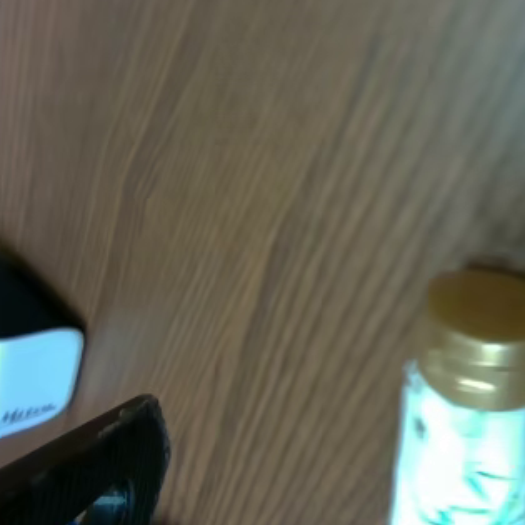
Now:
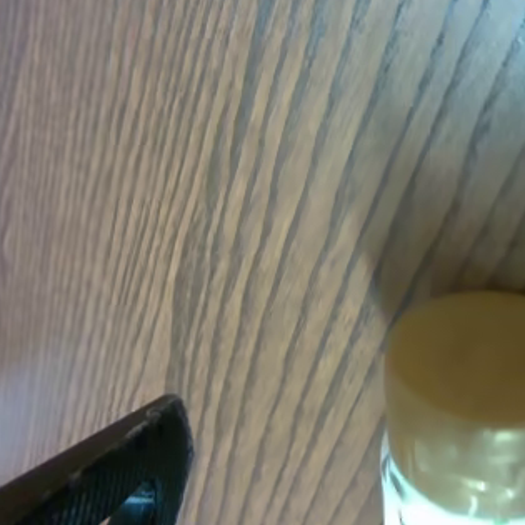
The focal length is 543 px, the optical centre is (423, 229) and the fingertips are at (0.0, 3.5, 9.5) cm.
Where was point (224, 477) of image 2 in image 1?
[281, 406]
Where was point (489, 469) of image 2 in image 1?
[478, 370]
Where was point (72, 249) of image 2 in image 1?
[197, 217]
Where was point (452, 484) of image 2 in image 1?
[453, 381]
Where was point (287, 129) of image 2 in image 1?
[372, 144]
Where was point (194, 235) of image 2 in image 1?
[290, 216]
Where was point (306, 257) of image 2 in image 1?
[370, 239]
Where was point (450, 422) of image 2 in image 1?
[455, 337]
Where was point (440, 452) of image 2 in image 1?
[449, 356]
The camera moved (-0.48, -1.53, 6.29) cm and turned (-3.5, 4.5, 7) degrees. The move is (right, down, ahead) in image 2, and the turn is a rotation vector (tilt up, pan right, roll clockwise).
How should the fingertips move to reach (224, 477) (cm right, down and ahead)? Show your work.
In image 1: (281, 406)
Lens distortion: small
Corrected for the turn = (281, 406) rotated by (3.5, -4.5, -7) degrees = (259, 392)
Disparity in y = 392 - 477 = -85 px
Pixels from centre = 392 - 229 = 163 px
Depth = (focal length * move down - pixels from centre * move ahead) / disparity = (543 * (-1.53) - 163 * 6.29) / (-85) = (-830.79 - 1025.27) / (-85) = -1856.06 / (-85) = 21.8 cm
Right of the camera = (x - centre x) * depth / focal length = (224 - 423) * 21.8 / 543 = -8.0 cm
Down from the camera = (y - centre y) * depth / focal length = (477 - 229) * 21.8 / 543 = 10.0 cm
Offset = (right, down, depth) - fingertips = (-8.0, 10.0, 21.8) - (0.0, 3.5, 9.5) = (-8.0, 6.5, 12.3) cm
Between the fingers? no
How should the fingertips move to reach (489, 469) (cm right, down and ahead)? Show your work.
In image 1: (478, 370)
Lens distortion: small
Corrected for the turn = (478, 370) rotated by (3.5, -4.5, -7) degrees = (449, 329)
Disparity in y = 329 - 469 = -140 px
Pixels from centre = 329 - 229 = 100 px
Depth = (focal length * move down - pixels from centre * move ahead) / disparity = (543 * (-1.53) - 100 * 6.29) / (-140) = (-830.79 - 629) / (-140) = -1459.79 / (-140) = 10.4 cm
Right of the camera = (x - centre x) * depth / focal length = (489 - 423) * 10.4 / 543 = 1.3 cm
Down from the camera = (y - centre y) * depth / focal length = (469 - 229) * 10.4 / 543 = 4.6 cm
Offset = (right, down, depth) - fingertips = (1.3, 4.6, 10.4) - (0.0, 3.5, 9.5) = (1.3, 1.1, 0.9) cm
Between the fingers? maybe
